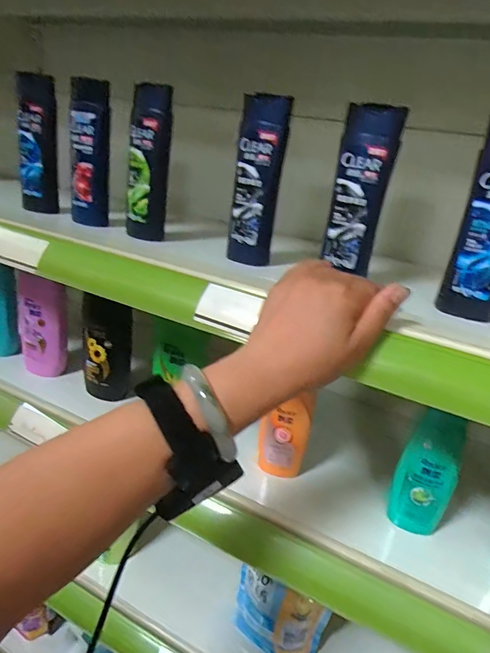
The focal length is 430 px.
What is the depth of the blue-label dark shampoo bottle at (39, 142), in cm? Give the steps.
Opposite edges: (35, 72), (38, 212)
Real span ≈ 20.1 cm
Span in pixels = √((38 - 35)² + (212 - 72)²) = 140 px
Depth = focal length × real span / span in pixels = 430 × 20.1 / 140 = 61.7 cm
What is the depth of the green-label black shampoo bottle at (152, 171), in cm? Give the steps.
Opposite edges: (154, 83), (143, 240)
Real span ≈ 19.2 cm
Span in pixels = √((154 - 143)² + (240 - 83)²) = 157 px
Depth = focal length × real span / span in pixels = 430 × 19.2 / 157 = 52.6 cm
